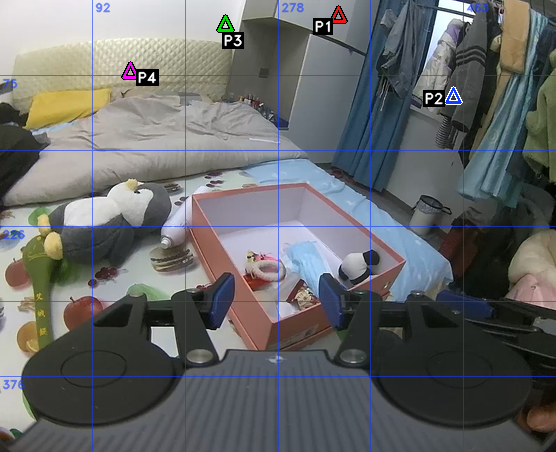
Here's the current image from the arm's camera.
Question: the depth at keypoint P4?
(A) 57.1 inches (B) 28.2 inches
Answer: (A)

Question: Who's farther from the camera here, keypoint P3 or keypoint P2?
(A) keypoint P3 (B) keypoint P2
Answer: (A)

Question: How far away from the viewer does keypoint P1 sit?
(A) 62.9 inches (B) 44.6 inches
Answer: (A)

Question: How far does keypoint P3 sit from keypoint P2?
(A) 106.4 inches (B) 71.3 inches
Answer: (B)

